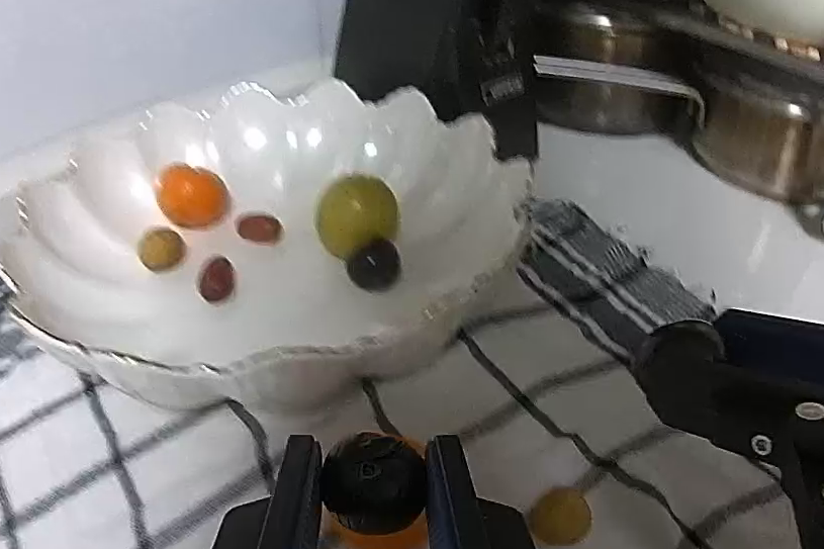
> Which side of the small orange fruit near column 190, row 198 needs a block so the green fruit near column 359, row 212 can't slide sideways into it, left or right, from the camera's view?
right
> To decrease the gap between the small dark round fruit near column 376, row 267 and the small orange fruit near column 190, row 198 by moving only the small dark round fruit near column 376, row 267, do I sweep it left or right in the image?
left
